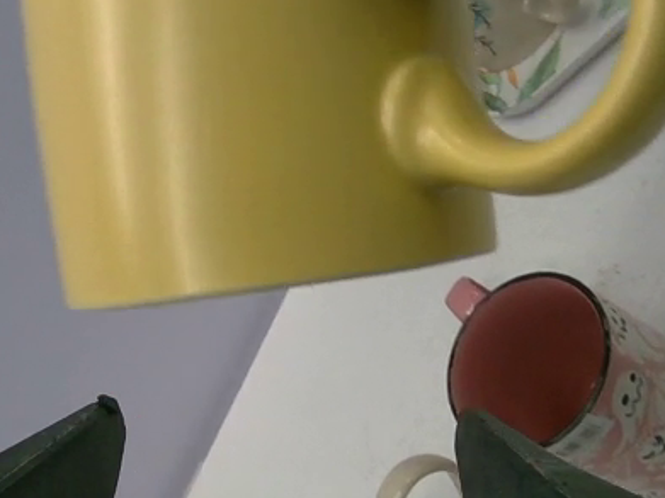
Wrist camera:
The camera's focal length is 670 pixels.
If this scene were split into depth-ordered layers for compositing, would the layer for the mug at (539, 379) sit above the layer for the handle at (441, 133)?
no
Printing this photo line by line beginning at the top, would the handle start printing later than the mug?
no
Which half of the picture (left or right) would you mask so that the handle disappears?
right
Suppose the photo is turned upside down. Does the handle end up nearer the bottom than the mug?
yes
